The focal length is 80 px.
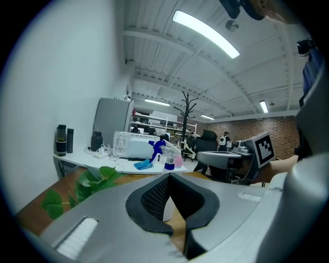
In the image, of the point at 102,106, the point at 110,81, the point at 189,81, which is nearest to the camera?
the point at 102,106

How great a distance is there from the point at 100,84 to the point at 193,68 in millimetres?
2095

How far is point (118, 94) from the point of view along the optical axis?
1491 millimetres

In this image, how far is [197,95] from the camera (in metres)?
2.735

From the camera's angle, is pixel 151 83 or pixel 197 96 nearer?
pixel 151 83

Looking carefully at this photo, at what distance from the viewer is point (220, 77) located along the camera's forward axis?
5.285 ft

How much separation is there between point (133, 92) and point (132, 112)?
108.38 inches

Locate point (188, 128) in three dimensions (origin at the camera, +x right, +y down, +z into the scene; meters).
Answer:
(1.181, -0.202, 3.942)

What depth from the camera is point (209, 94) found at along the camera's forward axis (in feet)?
8.407

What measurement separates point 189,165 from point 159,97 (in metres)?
3.240

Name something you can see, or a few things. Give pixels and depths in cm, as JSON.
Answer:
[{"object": "spray bottle", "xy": [166, 151], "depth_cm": 23.3}]

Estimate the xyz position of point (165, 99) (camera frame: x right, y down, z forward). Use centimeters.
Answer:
(-2.2, -162.6, 367.7)

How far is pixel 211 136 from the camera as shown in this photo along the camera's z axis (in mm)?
1244

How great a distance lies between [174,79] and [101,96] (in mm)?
1921

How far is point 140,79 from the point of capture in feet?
7.099

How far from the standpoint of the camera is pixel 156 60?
1.570 meters

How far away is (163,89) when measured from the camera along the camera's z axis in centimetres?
280.0

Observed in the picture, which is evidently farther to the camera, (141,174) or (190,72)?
(190,72)
